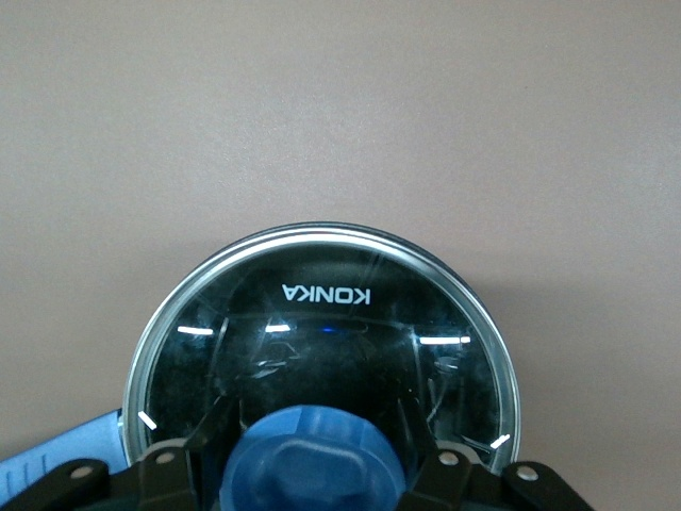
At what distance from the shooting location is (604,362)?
26.6 cm

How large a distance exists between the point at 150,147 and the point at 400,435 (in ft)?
0.728

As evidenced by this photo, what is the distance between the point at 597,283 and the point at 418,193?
0.129 meters

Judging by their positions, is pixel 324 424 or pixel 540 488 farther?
pixel 324 424

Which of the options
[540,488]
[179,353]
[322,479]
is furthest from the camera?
[179,353]

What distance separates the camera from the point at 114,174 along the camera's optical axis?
0.842 ft

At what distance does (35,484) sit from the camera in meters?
0.100

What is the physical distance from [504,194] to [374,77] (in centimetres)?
10.9

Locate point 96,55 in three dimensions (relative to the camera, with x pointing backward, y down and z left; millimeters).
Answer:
(-250, -125, 152)

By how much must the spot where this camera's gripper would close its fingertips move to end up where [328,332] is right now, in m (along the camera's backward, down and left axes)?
(-0.004, -0.033, -0.004)

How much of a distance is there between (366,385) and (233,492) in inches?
2.47

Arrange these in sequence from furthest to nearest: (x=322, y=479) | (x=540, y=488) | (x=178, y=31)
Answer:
(x=178, y=31), (x=322, y=479), (x=540, y=488)

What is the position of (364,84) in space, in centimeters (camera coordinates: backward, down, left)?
(-25.2, -10.7, -1.3)

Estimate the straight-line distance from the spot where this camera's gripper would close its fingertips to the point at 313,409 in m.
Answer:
0.031

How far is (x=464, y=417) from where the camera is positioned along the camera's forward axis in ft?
0.591

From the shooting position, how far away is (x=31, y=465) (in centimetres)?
18.2

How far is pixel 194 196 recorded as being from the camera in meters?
0.258

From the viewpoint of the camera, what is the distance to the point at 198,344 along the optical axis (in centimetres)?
17.5

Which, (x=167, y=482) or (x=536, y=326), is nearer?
(x=167, y=482)

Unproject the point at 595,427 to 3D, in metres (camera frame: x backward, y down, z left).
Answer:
(-0.270, 0.111, -0.166)

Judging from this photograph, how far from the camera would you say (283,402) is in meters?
0.166

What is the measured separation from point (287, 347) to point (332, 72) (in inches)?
6.77

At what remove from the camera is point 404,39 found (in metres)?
0.249

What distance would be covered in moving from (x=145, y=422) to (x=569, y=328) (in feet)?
0.820

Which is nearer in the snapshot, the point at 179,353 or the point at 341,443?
the point at 341,443

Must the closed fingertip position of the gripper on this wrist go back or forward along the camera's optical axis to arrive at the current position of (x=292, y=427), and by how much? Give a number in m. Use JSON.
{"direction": "back", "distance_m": 0.033}

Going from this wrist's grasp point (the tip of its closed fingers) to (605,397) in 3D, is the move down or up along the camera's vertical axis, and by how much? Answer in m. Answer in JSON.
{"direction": "down", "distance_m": 0.028}
